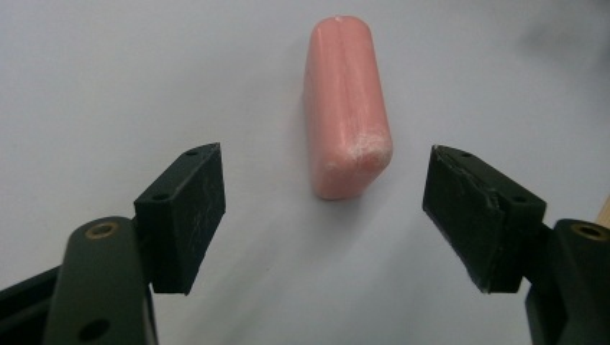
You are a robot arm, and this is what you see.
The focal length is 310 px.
From the camera, how far is pixel (400, 279)?
15.6 centimeters
Tell me the distance from the camera to pixel (347, 69).
13.4 centimeters
Depth reading at pixel (217, 329)?
14.2 centimeters
How long would a straight line from pixel (217, 329) to pixel (550, 30) be?
29.2 centimeters
